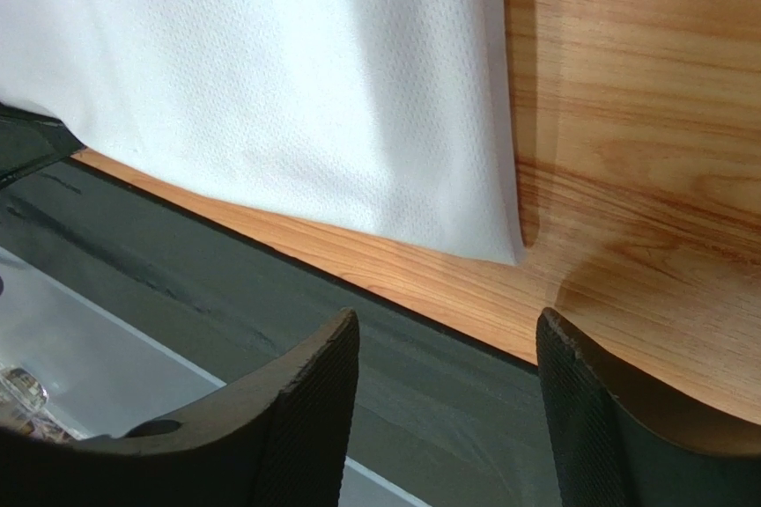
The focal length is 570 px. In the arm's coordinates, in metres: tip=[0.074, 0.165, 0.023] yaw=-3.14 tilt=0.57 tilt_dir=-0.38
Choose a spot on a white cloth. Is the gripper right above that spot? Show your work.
White cloth: pixel (267, 61)
Spot straight below the gripper: (479, 274)
Error right in the picture ~ -0.060 m
Error up in the picture ~ 0.052 m
Picture right, in the arm's axes = (cos(yaw), sin(yaw)) = (cos(-3.14), sin(-3.14)) = (-1.000, -0.002)
Picture up, in the arm's axes = (-sin(yaw), cos(yaw)) = (0.002, -1.000)
Move = error right * picture right + error up * picture up = -0.060 * (-1.000, -0.002) + 0.052 * (0.002, -1.000) = (0.060, -0.052) m
New position = tip + move = (0.074, 0.165) + (0.060, -0.052) = (0.134, 0.113) m
Distance to move = sqrt(0.060**2 + (-0.052)**2) = 0.079 m
Lined up (within 0.02 m)? 0.079 >= 0.02, so no
